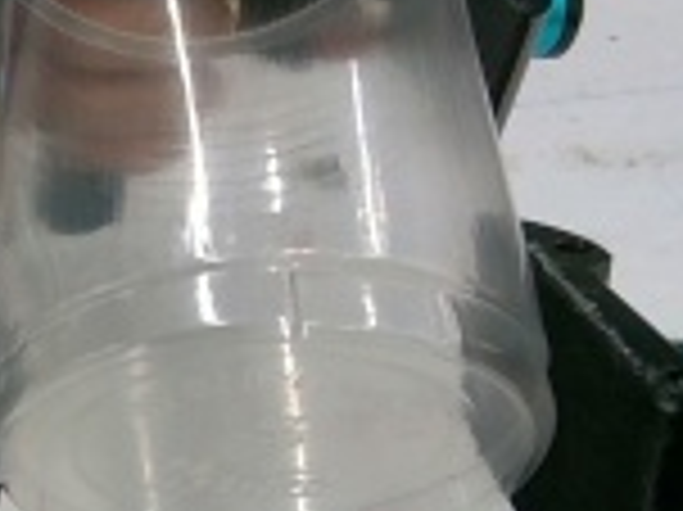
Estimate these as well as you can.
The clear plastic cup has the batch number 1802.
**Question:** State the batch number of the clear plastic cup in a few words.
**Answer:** Batch number 1802

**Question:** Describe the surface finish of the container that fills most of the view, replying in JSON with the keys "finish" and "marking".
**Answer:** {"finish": "clear and shiny", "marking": "bright vertical streaks of reflected light"}

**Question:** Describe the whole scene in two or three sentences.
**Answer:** A clear plastic cup fills most of the close-up, slightly blurry view, with bright reflections running down its side. Black parts, which look like part of a gripper, are visible at the right, along with a small patch of blue-green near the top. A pale, whitish surface shows in the background.

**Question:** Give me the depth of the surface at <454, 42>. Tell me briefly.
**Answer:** It's 92 mm away.

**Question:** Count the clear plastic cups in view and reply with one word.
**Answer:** One

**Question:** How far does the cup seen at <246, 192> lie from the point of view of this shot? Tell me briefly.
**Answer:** Around 75 mm.

